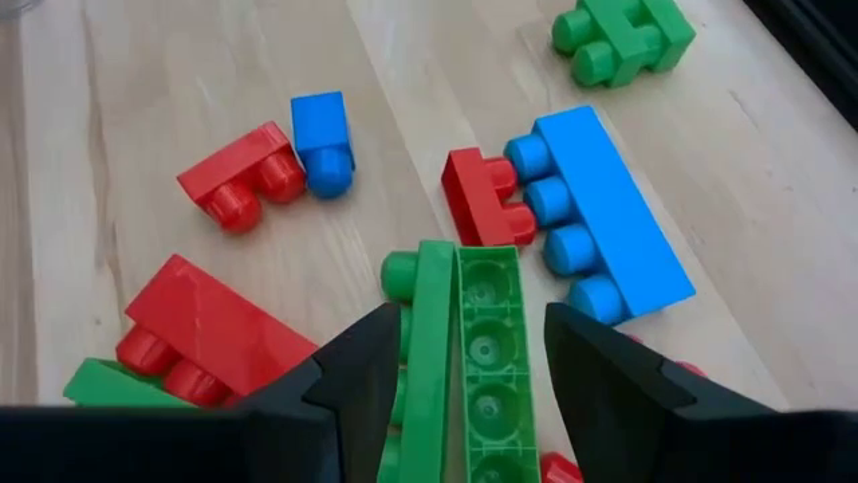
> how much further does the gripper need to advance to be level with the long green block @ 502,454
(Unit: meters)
0.049 meters
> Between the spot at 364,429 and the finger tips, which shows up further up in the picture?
the finger tips
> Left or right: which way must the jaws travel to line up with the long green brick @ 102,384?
left
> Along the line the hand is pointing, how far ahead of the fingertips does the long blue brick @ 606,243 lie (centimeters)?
12.3 centimeters
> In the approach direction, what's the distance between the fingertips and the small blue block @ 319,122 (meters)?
0.171 meters
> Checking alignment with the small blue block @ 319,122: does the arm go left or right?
left
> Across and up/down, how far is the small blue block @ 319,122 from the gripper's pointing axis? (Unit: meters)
0.078 meters to the left, then 0.033 meters up
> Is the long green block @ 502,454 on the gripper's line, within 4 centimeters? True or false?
false
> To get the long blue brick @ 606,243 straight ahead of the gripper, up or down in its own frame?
down
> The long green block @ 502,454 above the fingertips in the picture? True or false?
false
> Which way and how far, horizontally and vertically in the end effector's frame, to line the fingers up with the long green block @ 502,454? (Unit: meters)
0.020 meters to the right, then 0.097 meters down
